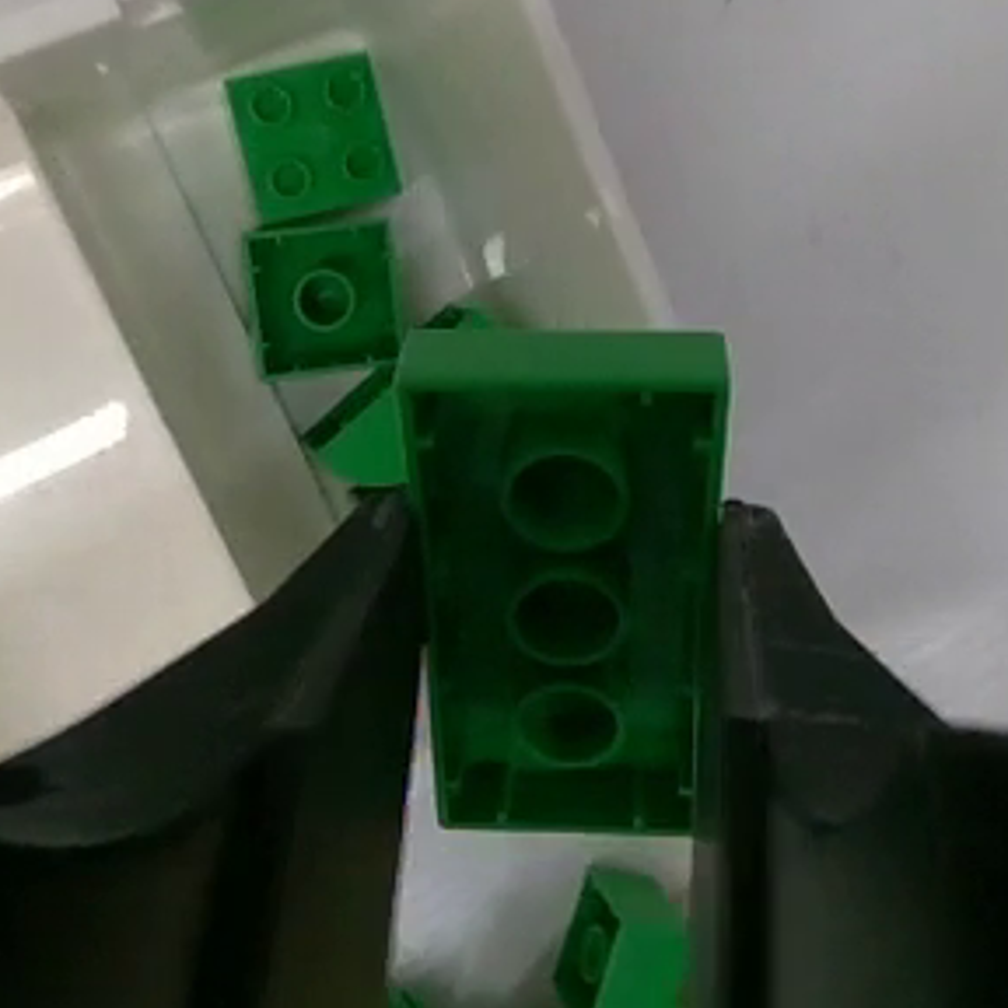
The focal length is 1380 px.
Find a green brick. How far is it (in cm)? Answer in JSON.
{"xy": [323, 281], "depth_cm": 29.4}
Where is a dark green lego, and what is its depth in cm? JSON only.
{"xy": [565, 449], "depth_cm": 13.1}
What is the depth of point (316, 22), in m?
0.293
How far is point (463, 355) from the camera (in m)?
0.133
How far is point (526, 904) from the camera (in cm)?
34.1
